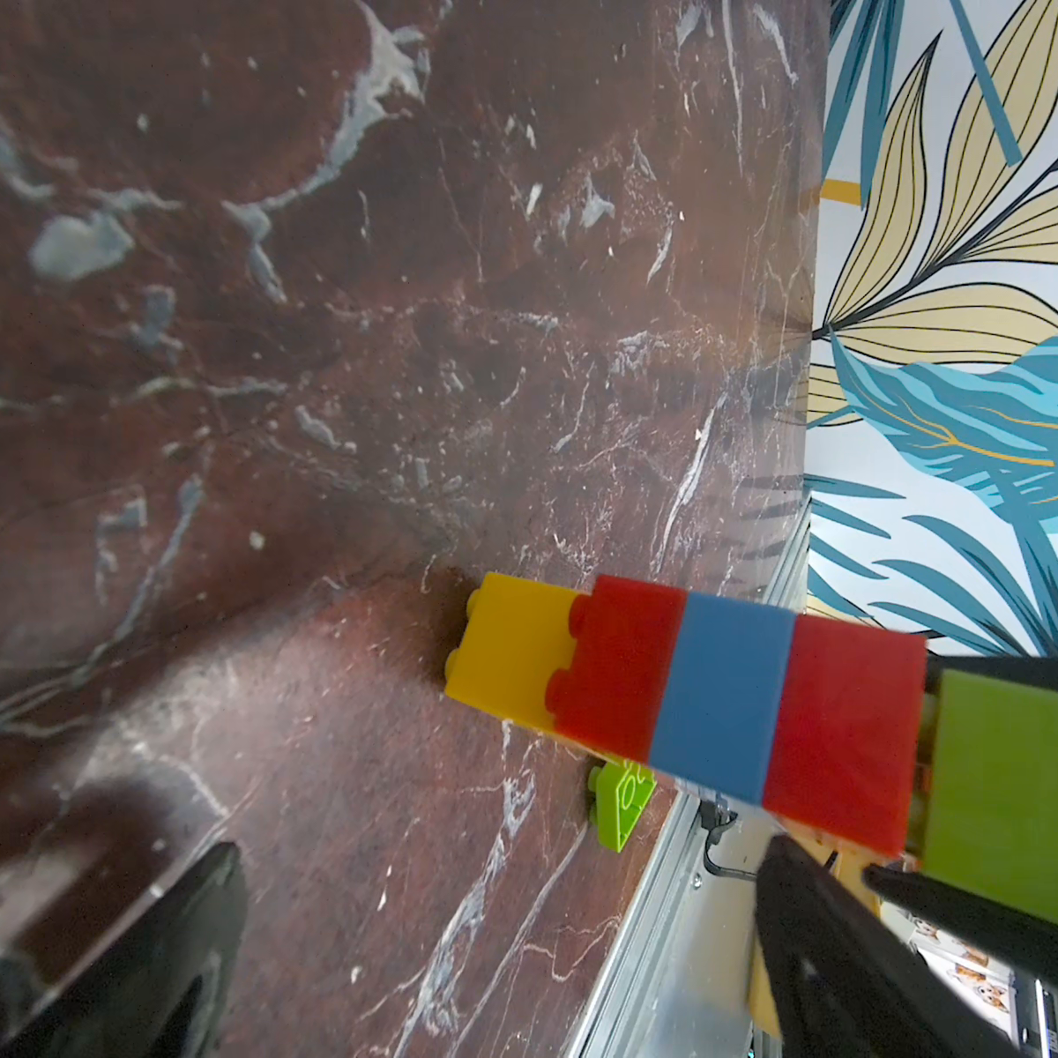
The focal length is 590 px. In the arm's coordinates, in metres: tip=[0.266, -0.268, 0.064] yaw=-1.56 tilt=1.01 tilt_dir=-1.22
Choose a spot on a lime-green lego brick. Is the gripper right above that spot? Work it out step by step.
Lime-green lego brick: at (1011, 747)
Where the gripper would land: (306, 766)
Offset right in the image ≈ 0.044 m
Offset up in the image ≈ 0.019 m
Image right, in the arm's axes = (cos(yaw), sin(yaw)) = (cos(-1.56), sin(-1.56)) = (0.011, -1.000)
Image up, in the arm's axes = (-sin(yaw), cos(yaw)) = (1.000, 0.011)
Move = offset right × image right + offset up × image up = 0.044 × (0.011, -1.000) + 0.019 × (1.000, 0.011) = (0.019, -0.044) m
Goal = tip + move = (0.266, -0.268) + (0.019, -0.044) = (0.285, -0.312) m
Length of the move = √(0.019² + (-0.044)²) = 0.048 m
Lined up (within 0.02 m)? 0.048 ≥ 0.02, so no
